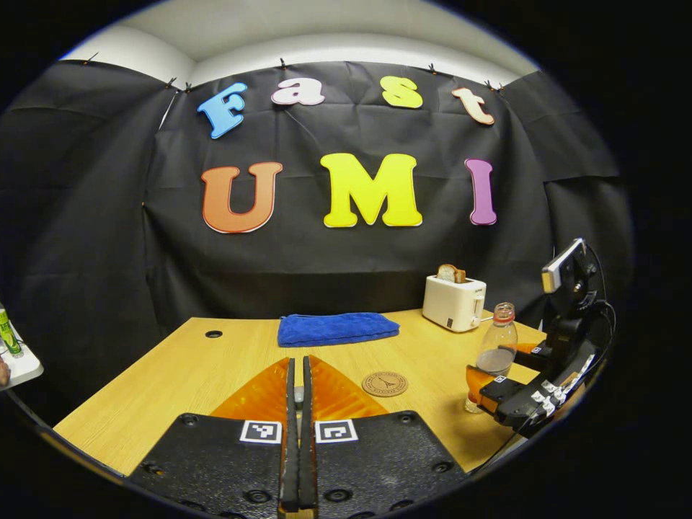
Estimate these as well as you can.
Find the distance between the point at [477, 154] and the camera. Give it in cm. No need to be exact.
Its depth is about 75 cm.
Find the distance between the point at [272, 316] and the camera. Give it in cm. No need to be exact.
Its depth is about 71 cm.
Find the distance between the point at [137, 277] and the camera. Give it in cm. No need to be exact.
Its depth is about 57 cm.
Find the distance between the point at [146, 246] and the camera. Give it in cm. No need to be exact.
Its depth is about 61 cm.
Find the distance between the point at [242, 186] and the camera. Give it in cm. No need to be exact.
Its depth is about 70 cm.
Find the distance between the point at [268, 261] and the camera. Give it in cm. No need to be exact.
Its depth is about 69 cm.
